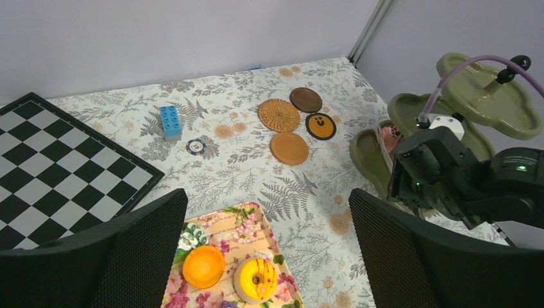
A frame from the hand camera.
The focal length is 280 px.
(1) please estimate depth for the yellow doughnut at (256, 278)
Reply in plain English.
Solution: Along the camera's viewing axis, the yellow doughnut at (256, 278) is 44.8 centimeters out.
